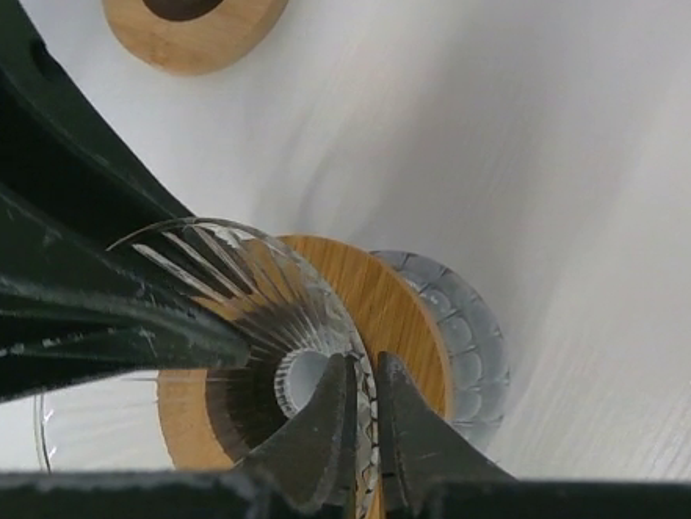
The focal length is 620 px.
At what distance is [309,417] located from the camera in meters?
0.100

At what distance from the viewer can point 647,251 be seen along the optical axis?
251 millimetres

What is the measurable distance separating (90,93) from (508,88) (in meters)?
0.244

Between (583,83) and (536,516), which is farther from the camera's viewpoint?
(583,83)

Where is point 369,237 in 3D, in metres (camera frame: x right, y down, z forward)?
(0.012, -0.010, 0.298)

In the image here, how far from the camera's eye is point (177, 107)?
349 mm

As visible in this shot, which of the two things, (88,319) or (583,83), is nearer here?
(88,319)

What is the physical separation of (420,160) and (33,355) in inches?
7.69

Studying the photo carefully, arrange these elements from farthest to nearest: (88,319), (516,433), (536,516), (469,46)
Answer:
(469,46) → (516,433) → (88,319) → (536,516)

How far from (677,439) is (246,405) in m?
0.174

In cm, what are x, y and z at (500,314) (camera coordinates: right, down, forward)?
(6.9, 2.5, 27.0)

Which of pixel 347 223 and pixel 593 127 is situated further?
pixel 347 223

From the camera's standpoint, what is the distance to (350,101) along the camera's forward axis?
0.310 meters

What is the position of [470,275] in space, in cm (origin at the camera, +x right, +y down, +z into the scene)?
(5.7, 0.7, 27.7)

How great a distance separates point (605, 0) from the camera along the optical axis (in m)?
0.270

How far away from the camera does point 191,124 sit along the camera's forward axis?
34.4 centimetres

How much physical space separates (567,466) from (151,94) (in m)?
0.292

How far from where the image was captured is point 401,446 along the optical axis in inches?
3.41

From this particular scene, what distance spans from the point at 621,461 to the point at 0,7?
25.5cm

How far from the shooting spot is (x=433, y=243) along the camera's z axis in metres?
0.285

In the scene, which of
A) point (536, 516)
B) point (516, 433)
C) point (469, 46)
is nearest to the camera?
point (536, 516)

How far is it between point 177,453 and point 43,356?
62 mm

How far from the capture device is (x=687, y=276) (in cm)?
24.4
